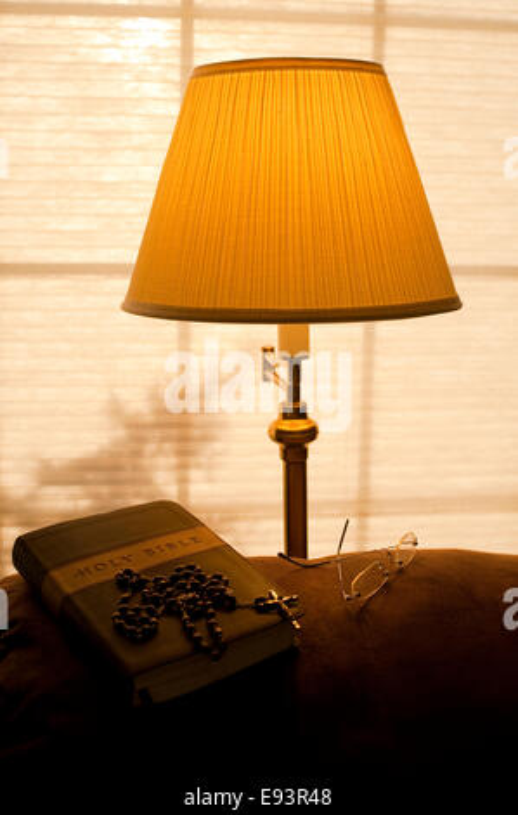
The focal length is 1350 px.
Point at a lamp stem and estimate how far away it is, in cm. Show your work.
Location: (295, 460)
Edge pixels: (293, 356), (297, 557)
Apparent size = sqrt((297 - 293)^2 + (557 - 356)^2) = 201 px
Actual size: about 20.7 cm
Depth = focal length * actual size / apparent size = 1350 * 20.7 / 201 = 139.0 cm
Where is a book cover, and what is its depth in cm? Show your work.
Location: (148, 554)
Edge pixels: (19, 536), (279, 651)
Apparent size = sqrt((279 - 19)^2 + (651 - 536)^2) = 284 px
Actual size: about 24.5 cm
Depth = focal length * actual size / apparent size = 1350 * 24.5 / 284 = 116.5 cm
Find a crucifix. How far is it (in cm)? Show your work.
Location: (278, 606)
Edge pixels: (255, 599), (298, 623)
Apparent size = sqrt((298 - 255)^2 + (623 - 599)^2) = 49 px
Actual size: about 4.1 cm
Depth = focal length * actual size / apparent size = 1350 * 4.1 / 49 = 113.0 cm
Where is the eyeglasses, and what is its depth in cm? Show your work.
Location: (376, 567)
Edge pixels: (340, 590), (416, 541)
Apparent size = sqrt((416 - 340)^2 + (590 - 541)^2) = 90 px
Actual size: about 8.3 cm
Depth = focal length * actual size / apparent size = 1350 * 8.3 / 90 = 124.5 cm
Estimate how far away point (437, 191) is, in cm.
183.6
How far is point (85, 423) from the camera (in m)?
1.855
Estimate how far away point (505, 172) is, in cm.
185.1
